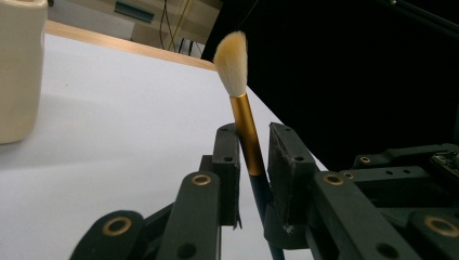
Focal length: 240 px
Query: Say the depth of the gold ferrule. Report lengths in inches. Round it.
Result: Somewhere near 3 inches.
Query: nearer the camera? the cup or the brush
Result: The brush sits closer.
